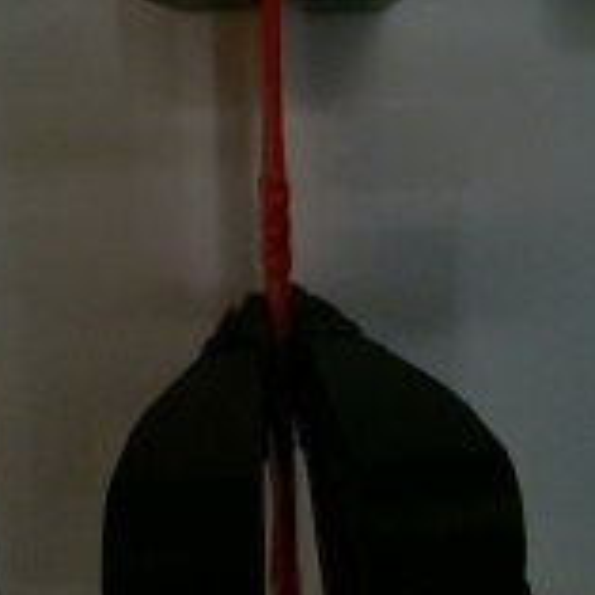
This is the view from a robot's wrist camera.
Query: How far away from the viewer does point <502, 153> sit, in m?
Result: 0.153
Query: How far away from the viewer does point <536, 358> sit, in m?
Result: 0.164
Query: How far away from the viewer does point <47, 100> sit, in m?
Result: 0.153
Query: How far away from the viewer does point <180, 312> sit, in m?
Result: 0.164
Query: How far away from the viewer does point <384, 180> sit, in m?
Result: 0.155
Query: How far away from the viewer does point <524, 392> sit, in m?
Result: 0.166
